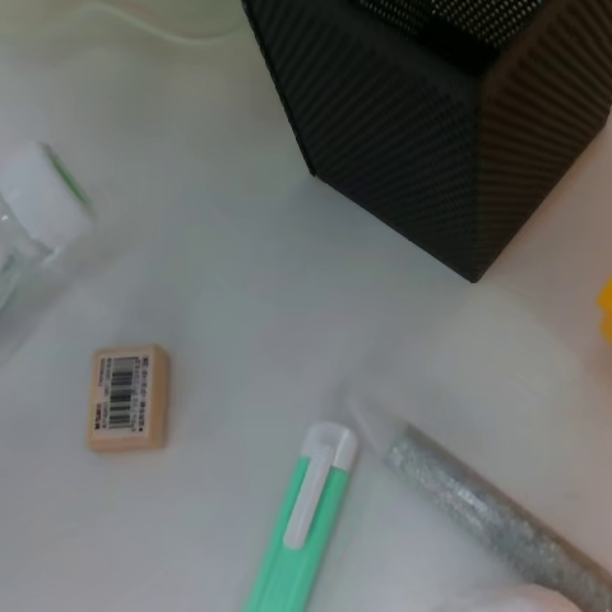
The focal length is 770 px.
> Which border of the image, left or right, is nearer to the eraser at (x=130, y=376)? Format: JSON
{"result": "left"}
> Should a planner that only sees the left half of the picture be able to grasp the eraser at (x=130, y=376)? Format: JSON
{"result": "yes"}
